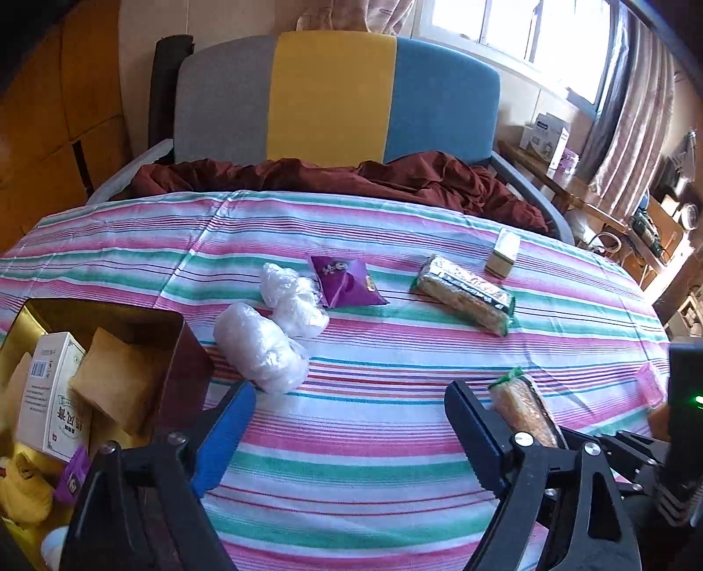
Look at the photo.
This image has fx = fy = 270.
I want to know how far the dark red blanket located at (352,175) is from point (523,359).
1: 83 mm 2: 341 mm 3: 41 mm 4: 168 mm
2: 341 mm
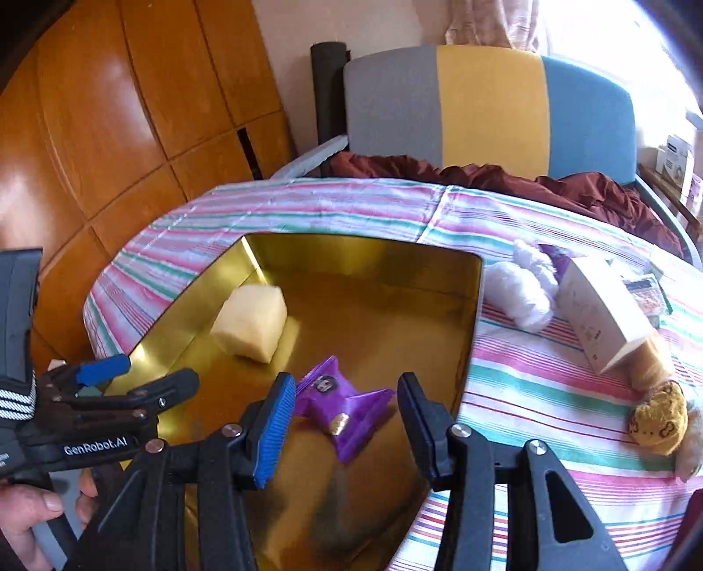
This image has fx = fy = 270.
I want to know how far the padded chair located at (483,101) is from the white fluffy wad located at (523,294).
1: 449 mm 2: 830 mm
2: 830 mm
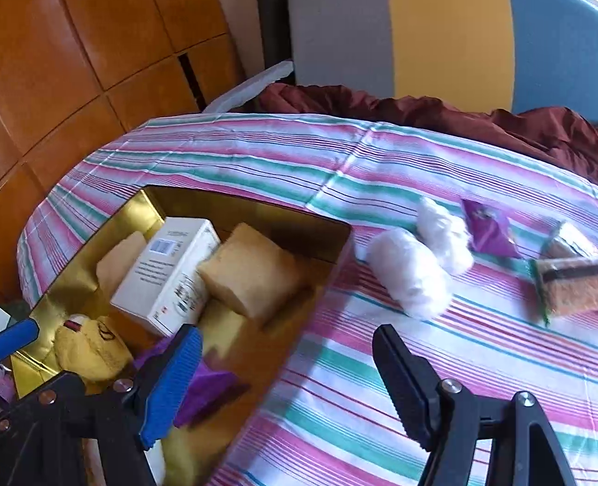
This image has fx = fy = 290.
I want to know how far the purple packet located at (490,228) is from point (101,237).
1: 396 mm 2: 557 mm 3: 1100 mm 4: 783 mm
1: 396 mm
